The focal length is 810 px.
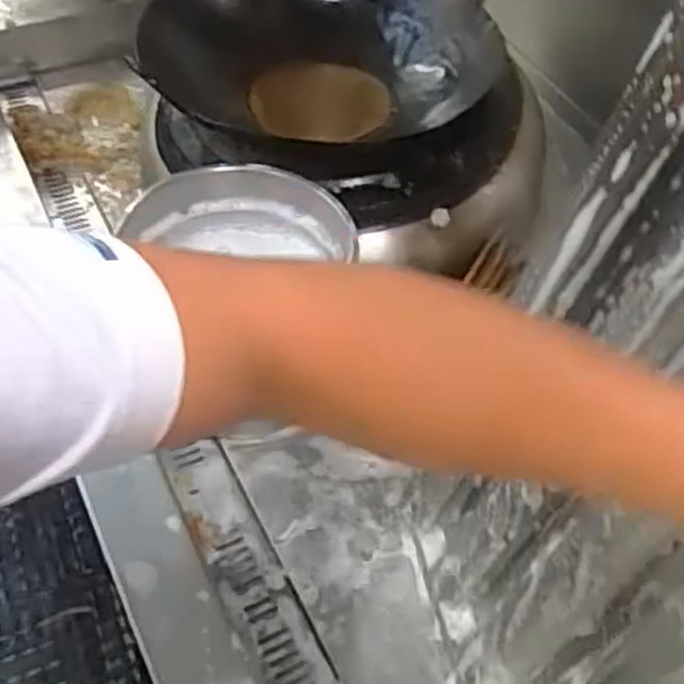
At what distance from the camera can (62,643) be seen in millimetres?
1371

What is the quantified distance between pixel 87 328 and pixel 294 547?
1.838ft

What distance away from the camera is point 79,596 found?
1440mm

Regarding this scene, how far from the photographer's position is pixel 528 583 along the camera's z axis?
0.610 metres

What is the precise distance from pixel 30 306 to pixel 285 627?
55.8 centimetres

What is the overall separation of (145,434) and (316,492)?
0.561 meters

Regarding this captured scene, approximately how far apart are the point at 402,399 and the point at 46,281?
5.89 inches

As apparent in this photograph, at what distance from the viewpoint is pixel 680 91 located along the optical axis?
44.1 cm

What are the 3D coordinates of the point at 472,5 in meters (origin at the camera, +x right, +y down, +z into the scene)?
(0.170, -0.437, 1.055)

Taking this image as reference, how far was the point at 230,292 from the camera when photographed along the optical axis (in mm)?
336

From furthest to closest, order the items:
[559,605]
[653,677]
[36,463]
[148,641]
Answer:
[148,641]
[559,605]
[653,677]
[36,463]

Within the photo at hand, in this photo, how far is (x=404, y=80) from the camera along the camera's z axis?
1082 millimetres

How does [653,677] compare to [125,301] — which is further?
[653,677]

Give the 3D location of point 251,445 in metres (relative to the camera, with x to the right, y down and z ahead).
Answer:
(-0.099, 0.113, 0.881)

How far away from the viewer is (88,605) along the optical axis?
1425mm

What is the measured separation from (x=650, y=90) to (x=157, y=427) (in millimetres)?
336

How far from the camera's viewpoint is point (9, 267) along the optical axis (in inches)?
11.43

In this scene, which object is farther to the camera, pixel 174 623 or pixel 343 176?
pixel 343 176

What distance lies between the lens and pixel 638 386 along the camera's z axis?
33.8 cm

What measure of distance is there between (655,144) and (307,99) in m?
0.726

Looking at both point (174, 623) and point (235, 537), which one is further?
point (235, 537)

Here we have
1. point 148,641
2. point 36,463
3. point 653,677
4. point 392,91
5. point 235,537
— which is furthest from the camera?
point 392,91

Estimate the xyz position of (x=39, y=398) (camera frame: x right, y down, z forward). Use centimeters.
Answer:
(-10.4, 2.0, 28.1)
